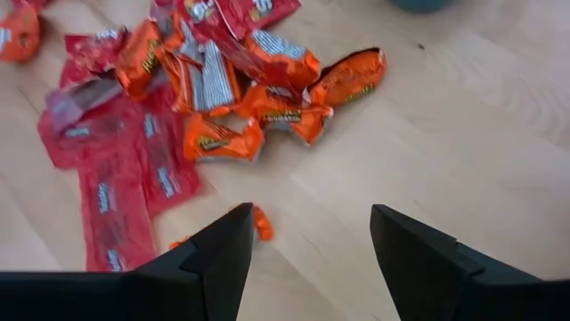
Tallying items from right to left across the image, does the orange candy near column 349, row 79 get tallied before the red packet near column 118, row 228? yes
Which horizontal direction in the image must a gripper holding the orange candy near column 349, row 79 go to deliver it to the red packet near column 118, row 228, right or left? left
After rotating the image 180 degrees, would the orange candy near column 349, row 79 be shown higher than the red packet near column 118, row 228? no
